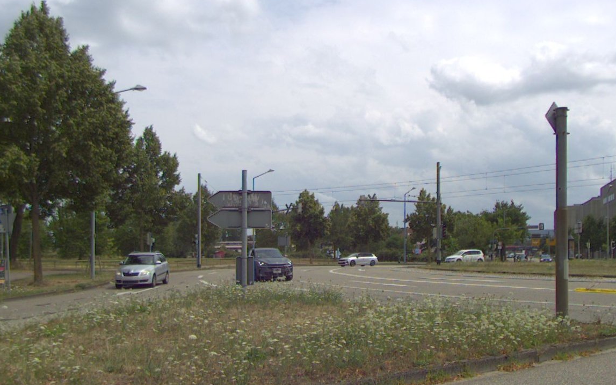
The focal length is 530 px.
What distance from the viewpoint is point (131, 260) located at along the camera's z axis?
22801 mm

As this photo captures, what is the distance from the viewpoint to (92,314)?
29.2ft

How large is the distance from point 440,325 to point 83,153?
17.7 metres

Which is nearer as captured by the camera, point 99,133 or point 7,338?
point 7,338

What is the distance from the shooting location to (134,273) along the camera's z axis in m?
22.1

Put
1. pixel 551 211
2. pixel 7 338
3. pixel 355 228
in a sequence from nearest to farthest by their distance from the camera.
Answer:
pixel 7 338
pixel 551 211
pixel 355 228

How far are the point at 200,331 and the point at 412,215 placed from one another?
7070 cm

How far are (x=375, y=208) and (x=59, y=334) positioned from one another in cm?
6542

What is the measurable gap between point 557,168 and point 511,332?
11.2 ft

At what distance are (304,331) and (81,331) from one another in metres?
3.63

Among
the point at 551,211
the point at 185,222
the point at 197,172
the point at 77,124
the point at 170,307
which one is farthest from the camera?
the point at 185,222

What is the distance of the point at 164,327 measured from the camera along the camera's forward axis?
8468mm

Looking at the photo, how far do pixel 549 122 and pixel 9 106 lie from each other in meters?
19.2

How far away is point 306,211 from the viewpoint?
66875mm

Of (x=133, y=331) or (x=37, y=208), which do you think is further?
(x=37, y=208)

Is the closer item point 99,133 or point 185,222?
point 99,133

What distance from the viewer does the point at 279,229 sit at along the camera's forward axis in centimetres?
7305

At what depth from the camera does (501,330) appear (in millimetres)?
7136

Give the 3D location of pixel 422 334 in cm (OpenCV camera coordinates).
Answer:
(160, 192, 735)

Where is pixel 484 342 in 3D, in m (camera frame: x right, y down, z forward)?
(2.28, 1.87, 6.82)

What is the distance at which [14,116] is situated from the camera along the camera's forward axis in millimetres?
20803

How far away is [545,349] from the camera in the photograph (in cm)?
714

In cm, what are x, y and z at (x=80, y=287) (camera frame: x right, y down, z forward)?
(-910, 363, 2049)
